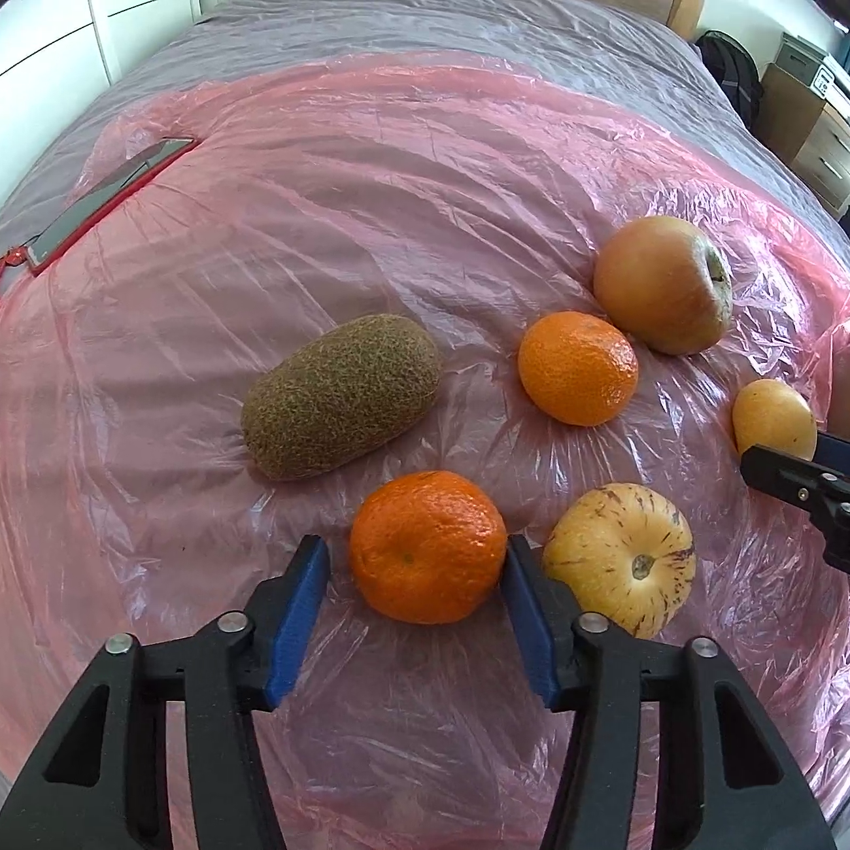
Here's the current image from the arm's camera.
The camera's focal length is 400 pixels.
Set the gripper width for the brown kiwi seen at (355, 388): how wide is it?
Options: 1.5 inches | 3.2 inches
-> 1.5 inches
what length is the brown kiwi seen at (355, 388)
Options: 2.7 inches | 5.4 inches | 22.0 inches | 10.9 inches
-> 2.7 inches
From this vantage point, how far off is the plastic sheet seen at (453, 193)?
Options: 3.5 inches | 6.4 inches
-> 6.4 inches
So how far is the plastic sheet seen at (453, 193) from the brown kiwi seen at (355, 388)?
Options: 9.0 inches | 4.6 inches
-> 4.6 inches
